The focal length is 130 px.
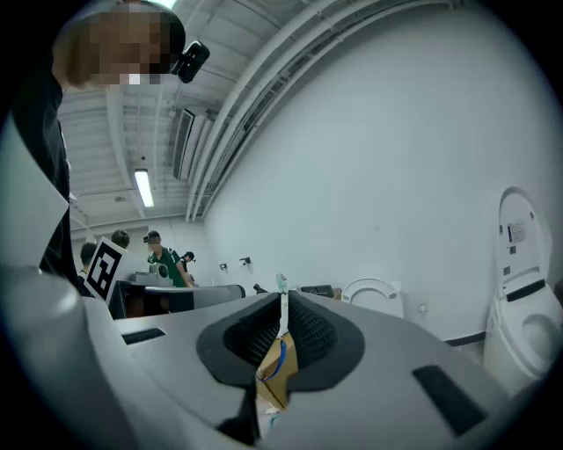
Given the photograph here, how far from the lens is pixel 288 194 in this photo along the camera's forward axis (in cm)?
129.7

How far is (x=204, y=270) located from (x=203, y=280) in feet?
0.92

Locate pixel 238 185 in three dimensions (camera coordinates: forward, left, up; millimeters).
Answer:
(1985, 693, 625)

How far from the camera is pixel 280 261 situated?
1.48 meters

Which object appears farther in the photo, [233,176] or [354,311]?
[233,176]

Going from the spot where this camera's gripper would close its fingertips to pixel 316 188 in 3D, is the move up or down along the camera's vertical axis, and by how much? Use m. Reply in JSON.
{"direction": "up", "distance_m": 0.366}

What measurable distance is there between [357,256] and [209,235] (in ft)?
11.56

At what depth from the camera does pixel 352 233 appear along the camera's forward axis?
90.8 cm

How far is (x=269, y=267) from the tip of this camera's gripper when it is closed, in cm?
160.8

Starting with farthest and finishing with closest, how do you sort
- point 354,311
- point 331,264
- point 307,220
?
point 307,220 > point 331,264 > point 354,311

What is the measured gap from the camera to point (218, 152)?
1636 millimetres

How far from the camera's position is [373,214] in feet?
2.61

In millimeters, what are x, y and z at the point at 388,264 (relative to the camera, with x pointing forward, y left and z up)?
(740, -704, -257)

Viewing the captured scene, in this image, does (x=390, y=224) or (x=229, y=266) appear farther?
(x=229, y=266)

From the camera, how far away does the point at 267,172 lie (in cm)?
148.7

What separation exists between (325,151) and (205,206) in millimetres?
3262

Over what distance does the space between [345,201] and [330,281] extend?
67.6 centimetres

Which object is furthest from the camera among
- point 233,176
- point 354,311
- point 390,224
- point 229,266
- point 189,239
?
point 189,239

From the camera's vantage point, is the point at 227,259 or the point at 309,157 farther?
the point at 227,259

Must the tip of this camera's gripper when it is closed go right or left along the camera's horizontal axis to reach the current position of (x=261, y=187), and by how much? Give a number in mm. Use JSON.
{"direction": "left", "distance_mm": 254}

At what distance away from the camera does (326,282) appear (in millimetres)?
1089

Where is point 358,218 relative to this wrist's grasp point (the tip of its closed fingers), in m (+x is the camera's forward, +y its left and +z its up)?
(0.762, -0.538, 0.105)

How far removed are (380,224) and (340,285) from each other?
572 millimetres

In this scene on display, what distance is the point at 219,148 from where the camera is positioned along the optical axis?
5.165 ft

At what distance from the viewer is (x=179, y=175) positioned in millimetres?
1896

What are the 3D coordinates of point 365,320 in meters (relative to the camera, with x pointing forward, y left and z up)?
(0.060, -0.048, -0.055)

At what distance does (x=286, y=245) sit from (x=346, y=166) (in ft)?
3.05
